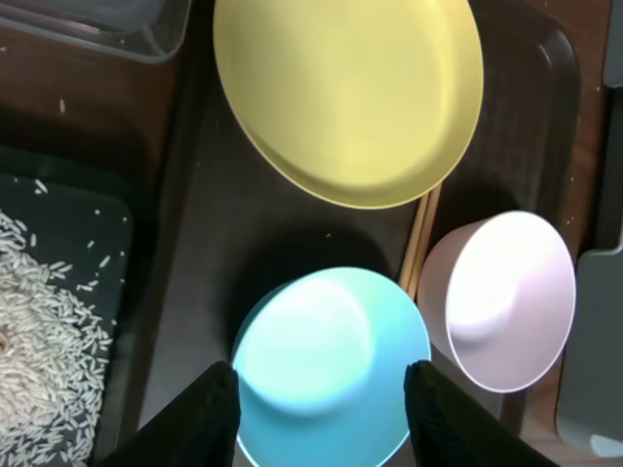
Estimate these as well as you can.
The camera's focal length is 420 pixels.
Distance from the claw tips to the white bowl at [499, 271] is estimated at 26.7 cm.
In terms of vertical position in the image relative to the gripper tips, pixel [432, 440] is further down.
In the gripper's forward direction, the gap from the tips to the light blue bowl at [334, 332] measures 14.5 cm.
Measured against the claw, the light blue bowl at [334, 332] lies right.
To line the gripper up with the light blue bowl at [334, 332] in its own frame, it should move 1.0 cm to the right and 10.4 cm down.
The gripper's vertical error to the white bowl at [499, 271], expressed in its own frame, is 9.6 cm down.
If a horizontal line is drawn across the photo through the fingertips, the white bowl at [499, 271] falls above it.
